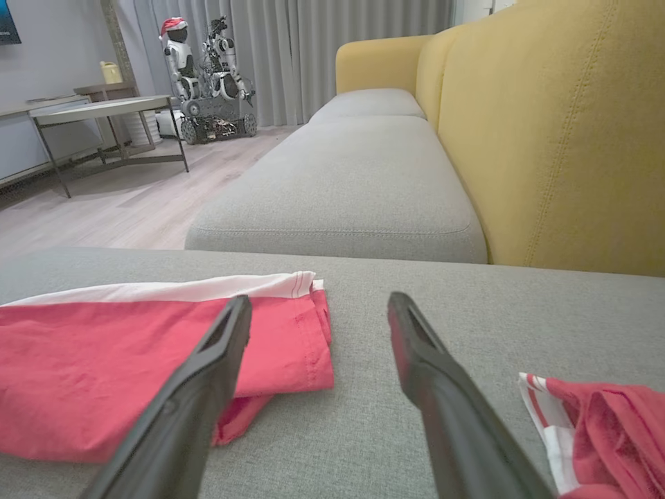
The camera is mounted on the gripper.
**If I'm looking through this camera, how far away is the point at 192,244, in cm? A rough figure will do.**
64cm

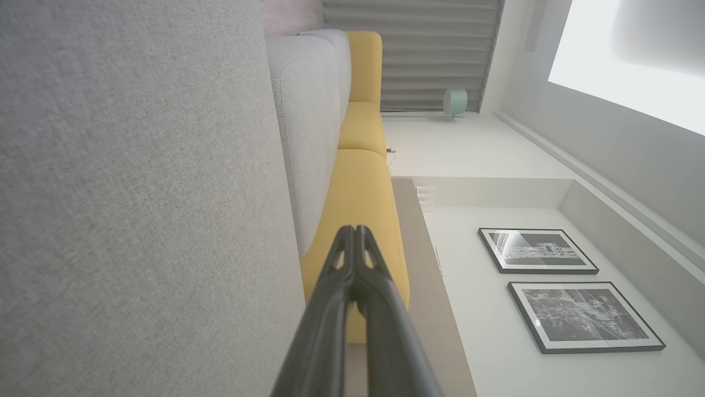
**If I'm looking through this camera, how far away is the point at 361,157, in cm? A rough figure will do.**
161cm

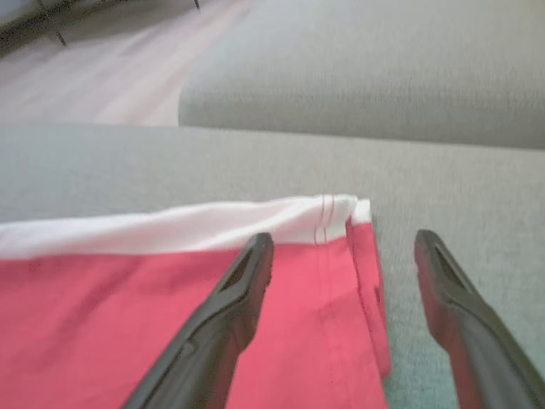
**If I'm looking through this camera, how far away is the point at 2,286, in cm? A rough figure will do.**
19cm

